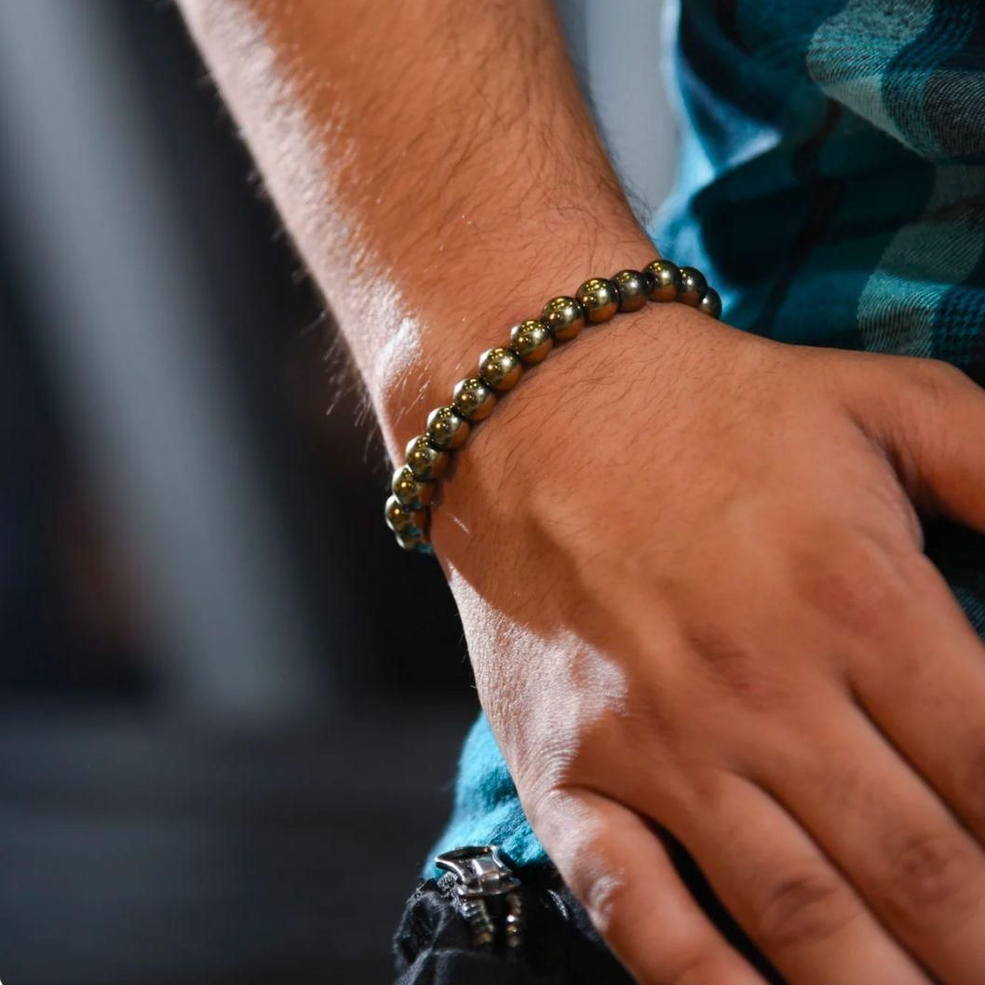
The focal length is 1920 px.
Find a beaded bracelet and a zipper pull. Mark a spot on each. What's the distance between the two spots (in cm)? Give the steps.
Beaded bracelet: pixel (512, 369), depth ≈ 36.4 cm
Zipper pull: pixel (485, 893), depth ≈ 35.0 cm
Gap in the image plane ≈ 9.6 cm
Depth gap = 36.4 - 35.0 = 1.4 cm
Straight-line distance = sqrt(gap in the image plane^2 + depth gap^2) = sqrt(9.6^2 + 1.4^2) = 9.7 cm
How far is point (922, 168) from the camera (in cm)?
38.0
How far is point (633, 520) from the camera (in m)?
0.343
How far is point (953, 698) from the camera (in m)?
0.319
